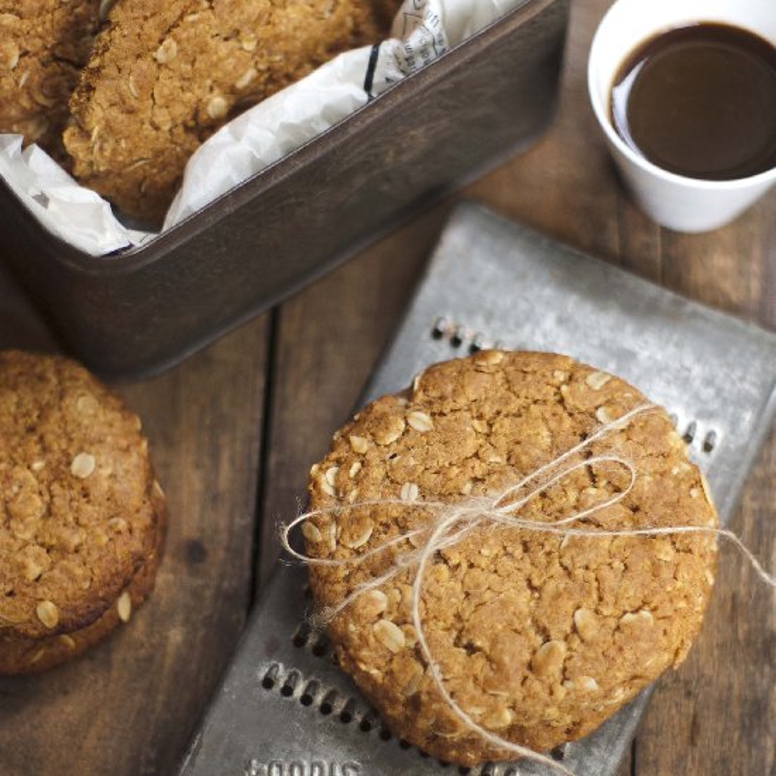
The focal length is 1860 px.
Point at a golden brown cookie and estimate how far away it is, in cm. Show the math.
Pixel: (511, 580)
Edge pixels: (471, 764), (548, 354)
Apparent size = sqrt((548 - 471)^2 + (764 - 354)^2) = 417 px
True size: about 8.7 cm
Distance from the camera = focal length * true size / apparent size = 1860 * 8.7 / 417 = 38.8 cm
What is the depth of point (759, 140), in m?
0.437
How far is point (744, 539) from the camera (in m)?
0.445
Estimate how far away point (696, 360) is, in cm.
43.6
